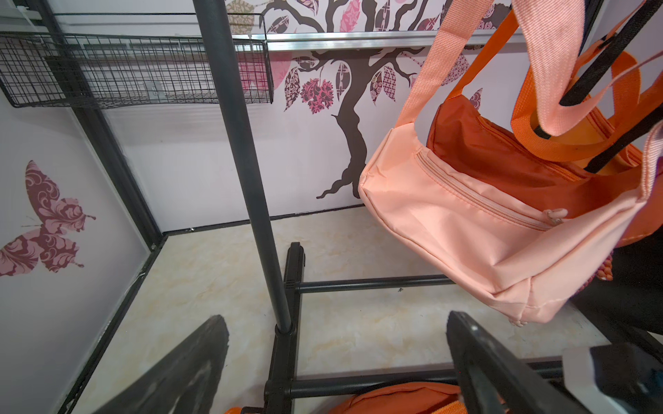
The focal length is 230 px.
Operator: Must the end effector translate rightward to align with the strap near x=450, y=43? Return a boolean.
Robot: true
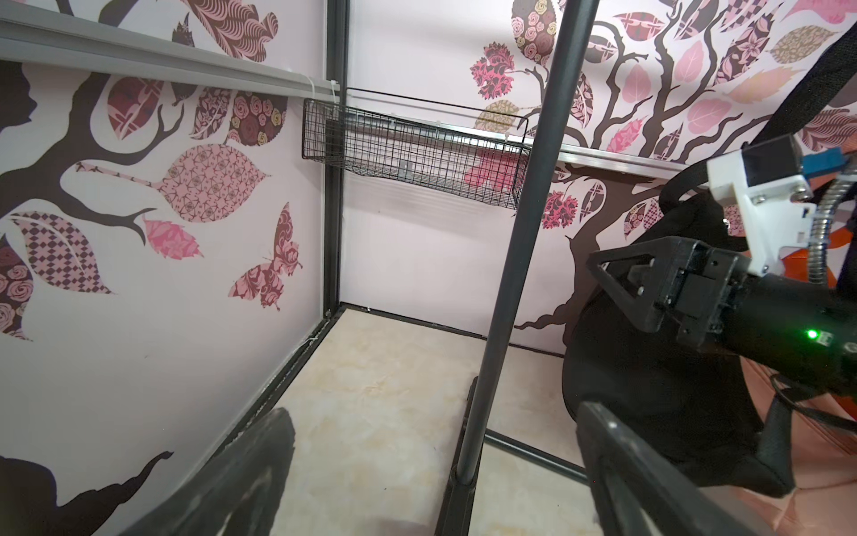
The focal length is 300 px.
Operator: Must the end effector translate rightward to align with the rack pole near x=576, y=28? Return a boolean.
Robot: true
